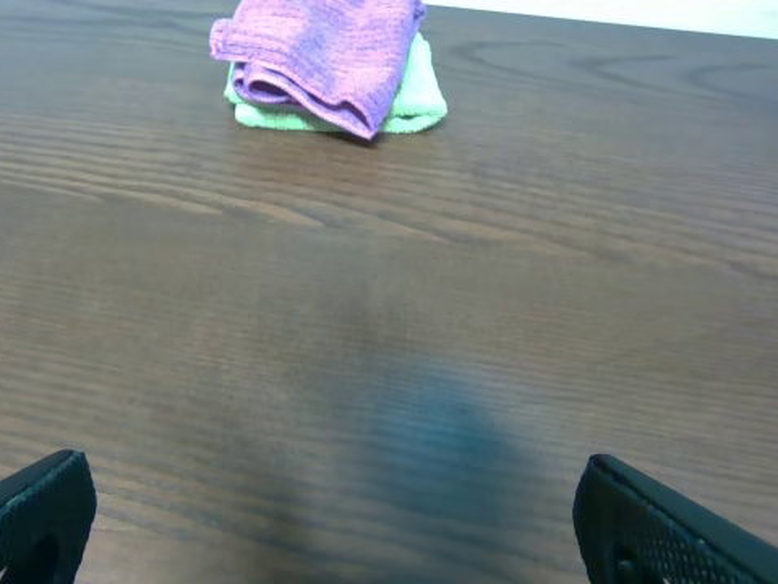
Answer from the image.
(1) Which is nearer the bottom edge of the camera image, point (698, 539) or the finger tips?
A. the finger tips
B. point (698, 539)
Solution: B
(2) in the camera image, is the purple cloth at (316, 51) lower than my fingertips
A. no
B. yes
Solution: A
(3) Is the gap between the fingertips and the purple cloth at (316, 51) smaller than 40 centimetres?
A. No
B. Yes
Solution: B
